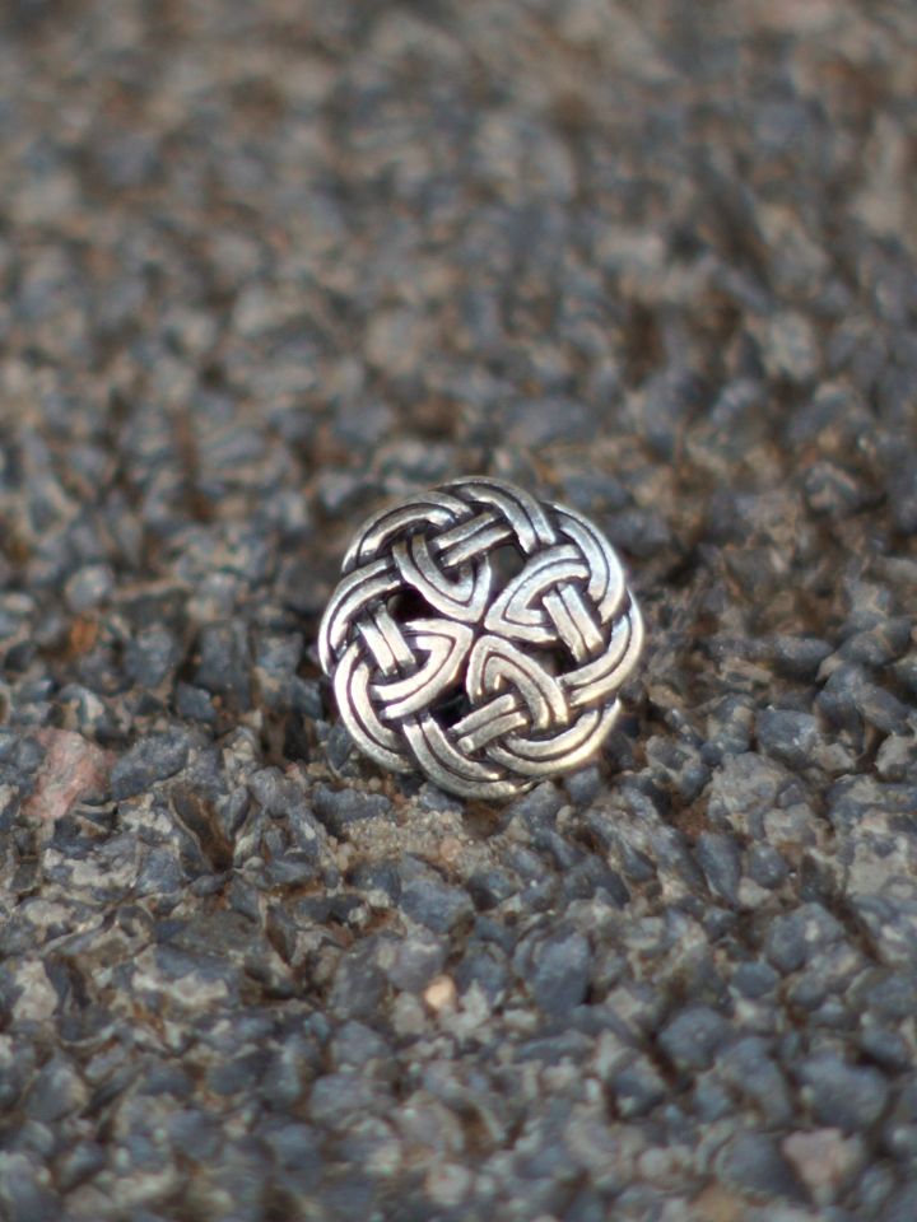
> Tell me: the gray stone seen at (843, 1092) or point (185, 236), which is nearer the camera?
the gray stone seen at (843, 1092)
> What's the camera's distance to the knotwork loop? Report lengths in mm.
around 113 millimetres
> What depth would a depth sensor at the camera report for point (229, 535)? Report lengths in mm.
around 129 millimetres
> Calculate the distance from point (552, 1035) to the knotwork loop seen at (479, 637). Report lengths in mm.
around 21 millimetres
> Find the depth of point (106, 1006). Report lengths in mm.
around 109 millimetres
> Tell me the distance from the viewpoint to point (552, 1035). Report lengths in mm.
around 107 millimetres
